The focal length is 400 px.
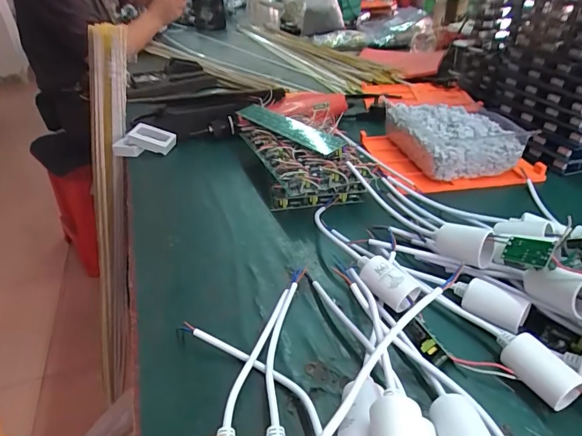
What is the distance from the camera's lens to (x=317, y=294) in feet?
1.16

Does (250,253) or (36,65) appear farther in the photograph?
(36,65)

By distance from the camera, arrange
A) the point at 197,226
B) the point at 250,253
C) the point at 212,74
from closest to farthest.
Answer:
1. the point at 250,253
2. the point at 197,226
3. the point at 212,74

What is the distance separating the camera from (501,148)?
1.592 feet

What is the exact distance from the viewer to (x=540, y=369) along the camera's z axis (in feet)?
0.85

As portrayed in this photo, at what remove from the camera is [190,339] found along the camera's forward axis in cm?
30.9

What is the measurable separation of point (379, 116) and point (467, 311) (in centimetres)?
45.6

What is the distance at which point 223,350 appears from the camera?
301 mm

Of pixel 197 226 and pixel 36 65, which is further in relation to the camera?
pixel 36 65

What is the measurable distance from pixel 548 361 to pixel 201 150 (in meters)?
0.54

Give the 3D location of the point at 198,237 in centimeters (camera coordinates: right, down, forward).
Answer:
(-10.0, 2.1, 43.6)

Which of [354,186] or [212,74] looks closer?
[354,186]

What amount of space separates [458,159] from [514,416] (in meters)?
0.30

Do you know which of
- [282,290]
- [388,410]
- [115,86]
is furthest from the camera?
[115,86]

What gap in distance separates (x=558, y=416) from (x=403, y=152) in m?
0.38

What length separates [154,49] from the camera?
1.40 meters

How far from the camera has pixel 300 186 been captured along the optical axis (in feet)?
1.44

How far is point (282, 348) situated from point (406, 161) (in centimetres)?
35.0

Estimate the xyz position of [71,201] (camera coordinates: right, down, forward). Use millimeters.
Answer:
(-788, -58, 1454)

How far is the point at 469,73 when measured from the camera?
0.74m

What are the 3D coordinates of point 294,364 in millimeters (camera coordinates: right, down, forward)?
(2, 108, 297)

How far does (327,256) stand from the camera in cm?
39.0

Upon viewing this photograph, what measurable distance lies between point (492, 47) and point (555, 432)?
25.39 inches
